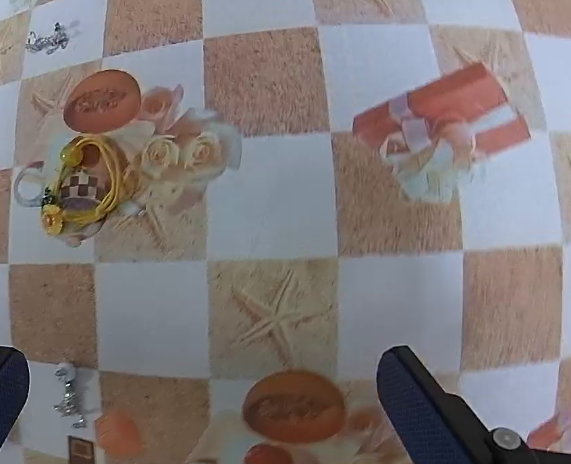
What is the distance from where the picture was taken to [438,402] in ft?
0.280

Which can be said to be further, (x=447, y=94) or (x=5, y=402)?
(x=447, y=94)

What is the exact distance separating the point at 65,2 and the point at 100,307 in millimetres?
216

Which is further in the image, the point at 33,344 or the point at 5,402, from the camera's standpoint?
the point at 33,344

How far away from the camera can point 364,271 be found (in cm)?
20.6

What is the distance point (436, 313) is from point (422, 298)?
11 mm

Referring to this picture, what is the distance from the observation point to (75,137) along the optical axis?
0.733ft

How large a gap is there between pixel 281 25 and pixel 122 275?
16.9cm

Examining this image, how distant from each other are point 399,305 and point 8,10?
1.127 ft

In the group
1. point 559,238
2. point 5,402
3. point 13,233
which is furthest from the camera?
point 13,233

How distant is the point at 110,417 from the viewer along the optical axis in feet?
0.686

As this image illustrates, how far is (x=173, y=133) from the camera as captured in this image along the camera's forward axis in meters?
0.219

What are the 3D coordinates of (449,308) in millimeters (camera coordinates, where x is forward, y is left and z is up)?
(202, -86, -39)

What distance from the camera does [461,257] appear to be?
0.203m

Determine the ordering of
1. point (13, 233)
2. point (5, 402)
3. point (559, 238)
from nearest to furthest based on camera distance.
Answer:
point (5, 402), point (559, 238), point (13, 233)

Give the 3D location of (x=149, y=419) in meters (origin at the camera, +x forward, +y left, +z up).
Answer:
(0.208, 0.073, -0.107)

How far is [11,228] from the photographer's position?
22.2 centimetres

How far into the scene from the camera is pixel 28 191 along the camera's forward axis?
223mm

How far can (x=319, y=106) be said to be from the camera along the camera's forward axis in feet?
0.703

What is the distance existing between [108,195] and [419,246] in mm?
169

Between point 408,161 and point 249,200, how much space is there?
86mm

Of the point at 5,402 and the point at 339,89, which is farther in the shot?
the point at 339,89

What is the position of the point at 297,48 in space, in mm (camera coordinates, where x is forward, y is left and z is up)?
(217, -10, 102)
